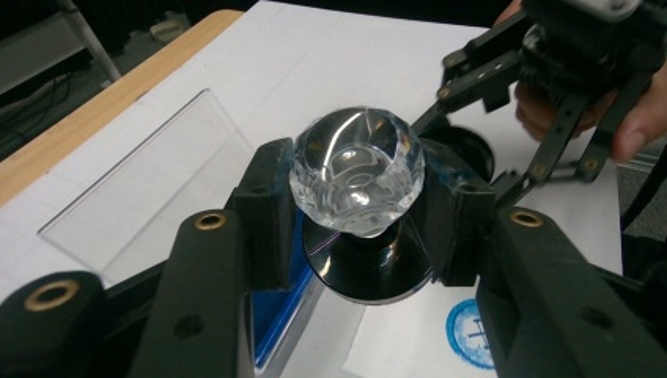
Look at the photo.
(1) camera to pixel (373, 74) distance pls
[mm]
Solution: 401 mm
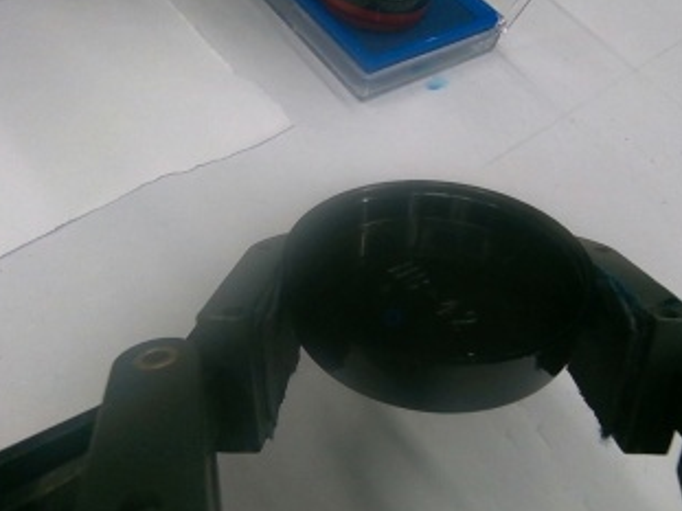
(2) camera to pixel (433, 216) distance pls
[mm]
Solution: 89 mm
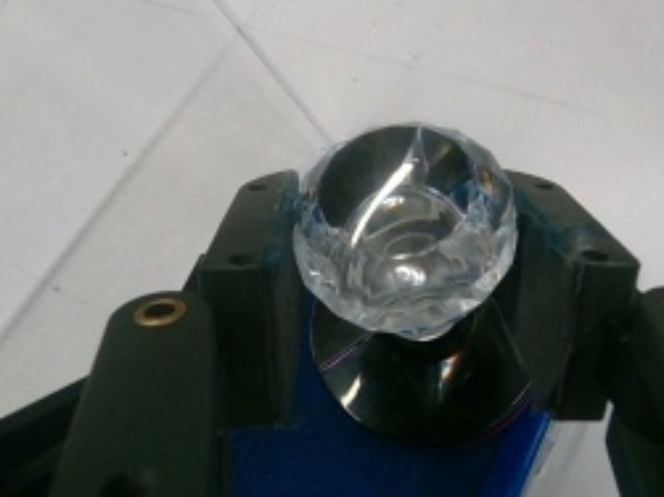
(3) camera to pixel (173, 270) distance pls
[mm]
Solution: 183 mm
